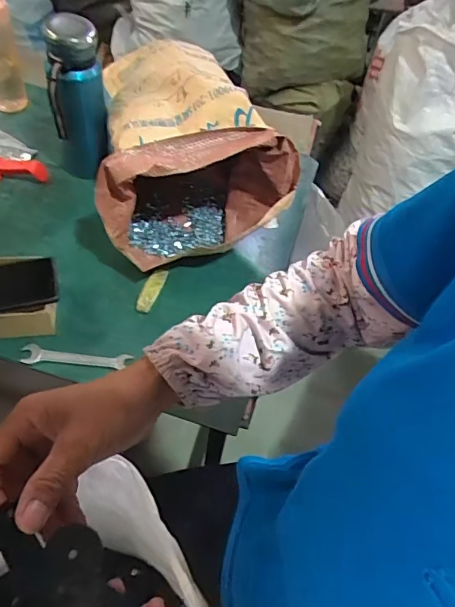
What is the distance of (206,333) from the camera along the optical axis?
343mm

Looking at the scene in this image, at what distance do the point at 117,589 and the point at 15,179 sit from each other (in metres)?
0.60

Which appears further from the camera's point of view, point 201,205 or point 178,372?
point 201,205

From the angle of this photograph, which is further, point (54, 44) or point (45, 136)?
point (45, 136)

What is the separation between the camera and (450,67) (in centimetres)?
103.5

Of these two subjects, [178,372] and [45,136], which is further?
[45,136]

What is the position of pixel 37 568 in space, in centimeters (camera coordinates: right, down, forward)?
(-11.6, 16.2, 28.8)

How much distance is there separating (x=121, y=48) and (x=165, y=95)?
0.69m

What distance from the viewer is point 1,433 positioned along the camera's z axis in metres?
0.29

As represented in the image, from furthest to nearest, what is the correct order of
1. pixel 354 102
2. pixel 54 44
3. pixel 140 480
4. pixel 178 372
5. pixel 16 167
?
pixel 354 102 → pixel 16 167 → pixel 54 44 → pixel 140 480 → pixel 178 372

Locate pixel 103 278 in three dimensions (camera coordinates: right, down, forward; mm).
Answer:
(-178, -36, 678)

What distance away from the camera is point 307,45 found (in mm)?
1538

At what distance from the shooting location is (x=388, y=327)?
1.124ft

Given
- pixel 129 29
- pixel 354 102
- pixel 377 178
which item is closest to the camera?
pixel 129 29

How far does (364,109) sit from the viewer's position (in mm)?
1816

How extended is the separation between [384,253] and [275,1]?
3.640 feet

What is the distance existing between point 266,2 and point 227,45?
10.28 inches

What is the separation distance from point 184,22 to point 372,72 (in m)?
0.85

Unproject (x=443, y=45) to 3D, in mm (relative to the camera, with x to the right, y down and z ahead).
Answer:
(449, -538, 981)

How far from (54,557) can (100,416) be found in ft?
0.30

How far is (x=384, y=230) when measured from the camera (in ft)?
0.96

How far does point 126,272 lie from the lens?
0.69 m

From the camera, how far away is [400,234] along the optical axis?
279 mm
